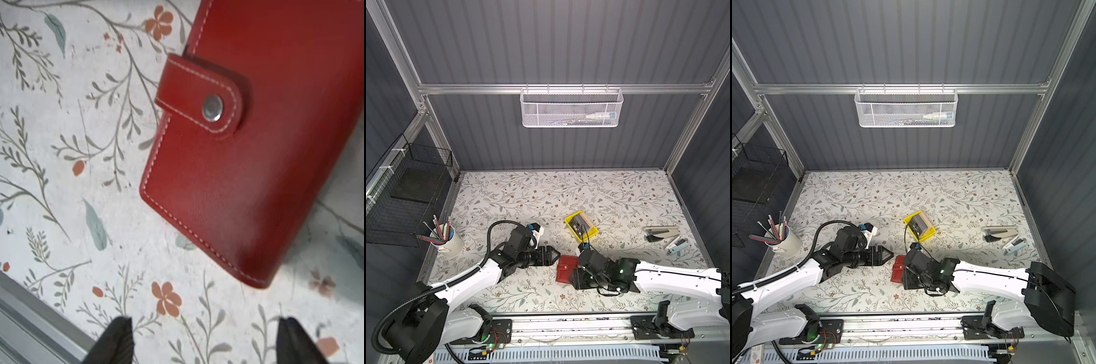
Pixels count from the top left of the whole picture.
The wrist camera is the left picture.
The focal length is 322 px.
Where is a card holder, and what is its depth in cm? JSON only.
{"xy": [274, 109], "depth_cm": 11.1}
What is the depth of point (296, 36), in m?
0.11
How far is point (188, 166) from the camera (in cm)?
13.2
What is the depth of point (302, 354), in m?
0.08
